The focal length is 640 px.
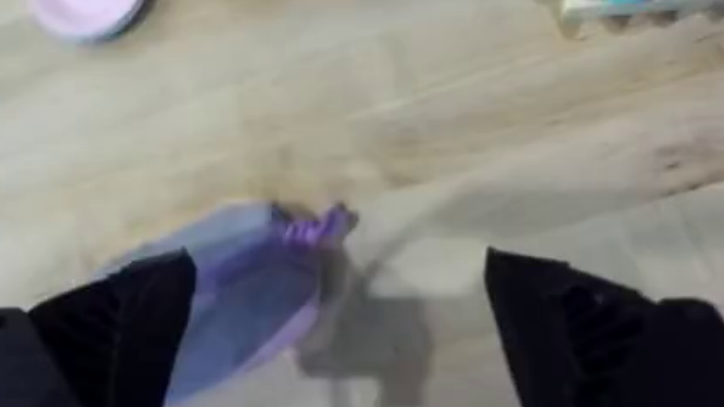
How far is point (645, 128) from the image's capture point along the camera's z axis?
0.351m

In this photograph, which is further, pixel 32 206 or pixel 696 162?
pixel 32 206

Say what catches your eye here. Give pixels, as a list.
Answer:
- plate rack [672,2]

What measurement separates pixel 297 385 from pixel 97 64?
23.4 centimetres

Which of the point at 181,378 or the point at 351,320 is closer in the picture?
the point at 181,378

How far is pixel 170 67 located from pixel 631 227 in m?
0.280

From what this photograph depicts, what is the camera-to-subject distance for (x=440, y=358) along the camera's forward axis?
1.130ft

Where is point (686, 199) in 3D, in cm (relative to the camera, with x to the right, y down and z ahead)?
(16.9, -0.2, 34.3)

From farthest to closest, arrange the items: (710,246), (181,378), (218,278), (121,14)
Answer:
1. (121,14)
2. (710,246)
3. (181,378)
4. (218,278)

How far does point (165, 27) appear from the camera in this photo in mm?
396

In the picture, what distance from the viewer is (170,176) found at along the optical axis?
0.380 metres

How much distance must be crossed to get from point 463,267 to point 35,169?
26.7cm

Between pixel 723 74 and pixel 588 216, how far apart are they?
0.104 metres

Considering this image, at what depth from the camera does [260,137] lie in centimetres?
37.7

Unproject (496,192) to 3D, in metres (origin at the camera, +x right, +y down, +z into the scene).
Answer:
(0.074, -0.006, 0.355)

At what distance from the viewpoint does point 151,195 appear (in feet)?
1.244

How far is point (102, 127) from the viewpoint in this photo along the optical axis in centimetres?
39.0

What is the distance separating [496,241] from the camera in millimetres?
351
